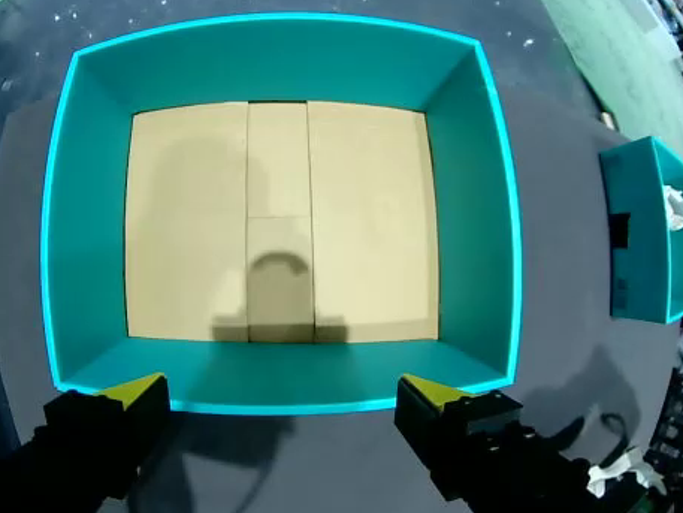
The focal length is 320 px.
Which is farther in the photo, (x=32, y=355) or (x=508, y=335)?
(x=32, y=355)

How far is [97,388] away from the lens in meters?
0.17

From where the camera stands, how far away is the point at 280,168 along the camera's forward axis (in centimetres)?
32.2

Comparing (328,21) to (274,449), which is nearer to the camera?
(328,21)

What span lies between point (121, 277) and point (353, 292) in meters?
0.26

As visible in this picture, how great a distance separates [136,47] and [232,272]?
24.4 centimetres

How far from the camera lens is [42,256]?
0.16 meters

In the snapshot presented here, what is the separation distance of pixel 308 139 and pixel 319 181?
0.161 feet

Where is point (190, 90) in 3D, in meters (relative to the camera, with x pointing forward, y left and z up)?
(0.274, 0.153, 0.179)

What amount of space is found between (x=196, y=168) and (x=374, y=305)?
243 millimetres

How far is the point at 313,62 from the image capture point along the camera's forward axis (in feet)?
0.85

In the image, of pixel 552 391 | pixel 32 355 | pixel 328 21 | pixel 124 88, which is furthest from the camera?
pixel 552 391

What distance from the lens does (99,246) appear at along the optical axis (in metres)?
0.24

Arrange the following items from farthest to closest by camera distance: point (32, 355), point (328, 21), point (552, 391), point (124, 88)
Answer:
point (552, 391)
point (32, 355)
point (124, 88)
point (328, 21)

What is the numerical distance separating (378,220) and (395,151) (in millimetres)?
83

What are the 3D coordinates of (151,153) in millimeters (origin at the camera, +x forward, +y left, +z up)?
(297, 209, 120)

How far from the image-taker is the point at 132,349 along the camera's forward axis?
0.25 metres

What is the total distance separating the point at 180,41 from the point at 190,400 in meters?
0.28

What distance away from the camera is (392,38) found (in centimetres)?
22.5

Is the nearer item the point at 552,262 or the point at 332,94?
the point at 332,94

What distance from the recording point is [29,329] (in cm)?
25.9

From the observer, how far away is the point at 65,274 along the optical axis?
182 millimetres

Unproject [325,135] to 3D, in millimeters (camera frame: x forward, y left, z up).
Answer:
(331, 15, 133)
